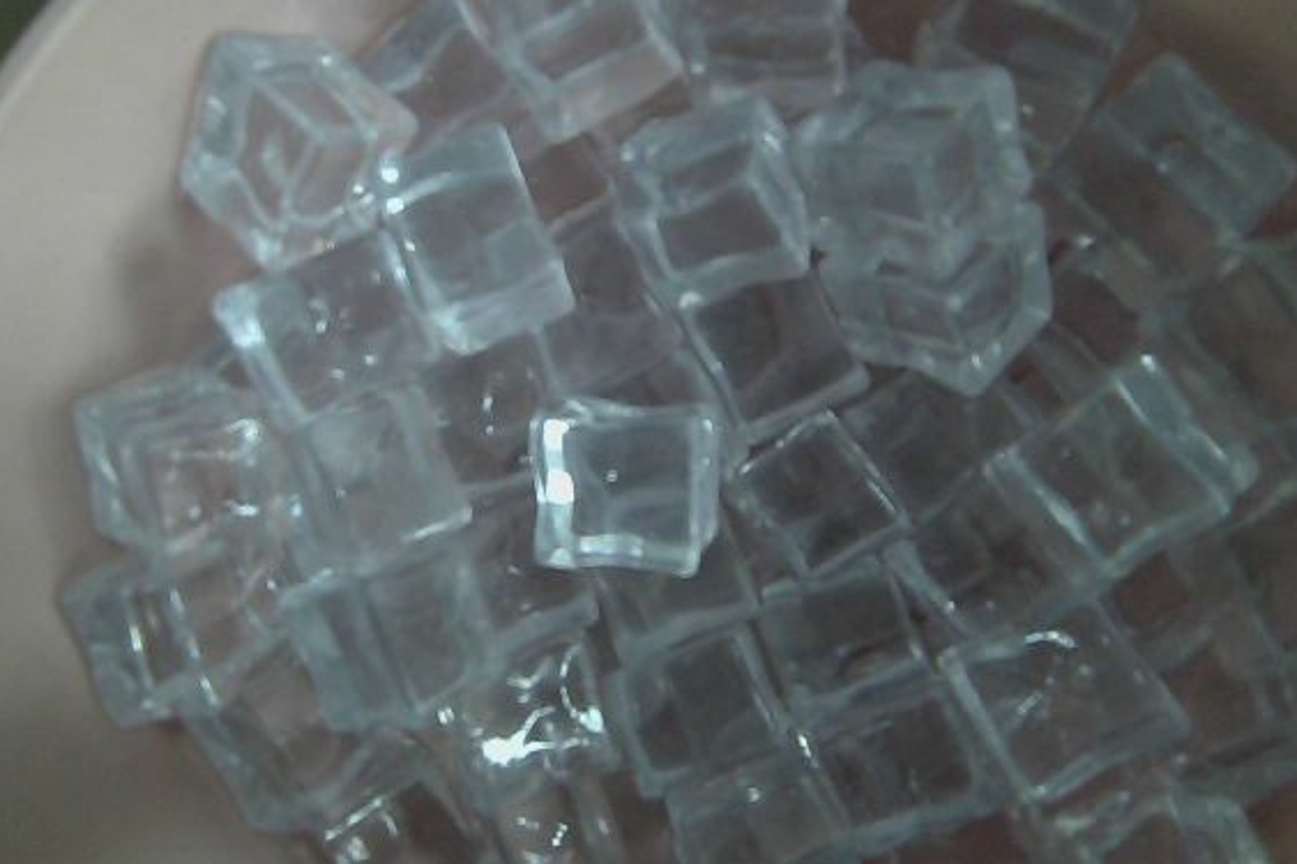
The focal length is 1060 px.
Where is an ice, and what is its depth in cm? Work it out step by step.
Position in the image: (298, 137)
Edge pixels: (218, 222), (351, 66)
Size in pixels = √((351 - 218)² + (222 - 66)²) = 205 px
Actual size ≈ 2.8 cm
Depth = focal length × actual size / size in pixels = 1060 × 2.8 / 205 = 14.5 cm
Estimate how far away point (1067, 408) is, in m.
0.15
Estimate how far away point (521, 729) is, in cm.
16.3
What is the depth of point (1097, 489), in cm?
14.5
